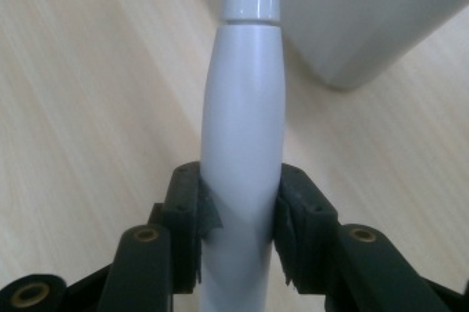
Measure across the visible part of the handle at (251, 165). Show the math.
Actual size ~ 2.4 cm
Endpoints: (200, 163), (281, 167)
Apparent size = sqrt((281 - 200)**2 + (167 - 163)**2) = 81 px
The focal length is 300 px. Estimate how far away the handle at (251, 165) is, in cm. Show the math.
Distance from the camera = focal length * actual size / apparent size = 300 * 2.4 / 81 = 8.9 cm
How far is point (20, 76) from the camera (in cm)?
20.5
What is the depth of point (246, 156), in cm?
8.3
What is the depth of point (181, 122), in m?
0.201
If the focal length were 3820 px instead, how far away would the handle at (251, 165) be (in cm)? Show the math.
Distance from the camera = focal length * actual size / apparent size = 3820 * 2.4 / 81 = 113.2 cm
